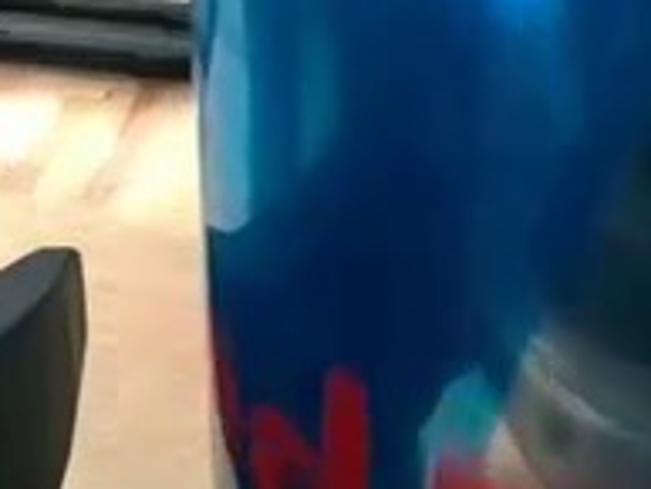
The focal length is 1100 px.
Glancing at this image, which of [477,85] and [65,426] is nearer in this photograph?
[477,85]

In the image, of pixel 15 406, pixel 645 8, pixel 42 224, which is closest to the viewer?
pixel 645 8

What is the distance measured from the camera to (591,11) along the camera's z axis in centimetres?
5.0

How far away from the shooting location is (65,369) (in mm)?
101

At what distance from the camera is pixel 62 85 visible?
0.588 m

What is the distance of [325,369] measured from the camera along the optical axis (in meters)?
0.066

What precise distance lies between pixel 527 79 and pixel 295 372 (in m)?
0.025

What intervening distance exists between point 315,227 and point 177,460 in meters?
0.114

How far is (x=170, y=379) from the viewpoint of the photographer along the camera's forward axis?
7.22 inches

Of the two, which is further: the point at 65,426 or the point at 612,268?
the point at 65,426

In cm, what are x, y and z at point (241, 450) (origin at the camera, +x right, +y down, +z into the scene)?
(-0.6, 1.4, 7.6)

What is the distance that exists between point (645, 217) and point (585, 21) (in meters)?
0.011

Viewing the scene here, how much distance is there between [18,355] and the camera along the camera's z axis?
3.55 inches

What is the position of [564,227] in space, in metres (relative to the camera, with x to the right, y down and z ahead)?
(0.012, -0.001, 0.056)

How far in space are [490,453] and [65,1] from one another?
0.623m

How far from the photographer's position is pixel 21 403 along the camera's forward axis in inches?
3.62

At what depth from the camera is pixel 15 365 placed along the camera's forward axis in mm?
90

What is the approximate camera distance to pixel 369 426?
0.066 meters

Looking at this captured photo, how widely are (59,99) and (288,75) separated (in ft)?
1.762

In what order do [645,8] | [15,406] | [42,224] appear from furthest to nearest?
[42,224]
[15,406]
[645,8]

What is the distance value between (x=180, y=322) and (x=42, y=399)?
0.324 feet

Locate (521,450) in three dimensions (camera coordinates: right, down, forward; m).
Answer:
(0.011, 0.011, 0.063)

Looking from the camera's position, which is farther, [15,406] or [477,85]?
[15,406]
